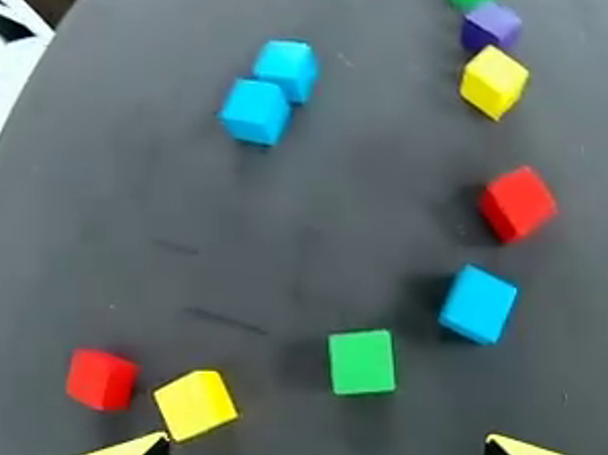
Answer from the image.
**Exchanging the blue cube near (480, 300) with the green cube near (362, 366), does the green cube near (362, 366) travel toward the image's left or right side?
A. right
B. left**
A.

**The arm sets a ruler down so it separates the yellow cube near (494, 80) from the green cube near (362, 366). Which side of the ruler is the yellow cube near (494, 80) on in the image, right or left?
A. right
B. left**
A.

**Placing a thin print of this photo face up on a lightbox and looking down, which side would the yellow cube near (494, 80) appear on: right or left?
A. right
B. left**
A.

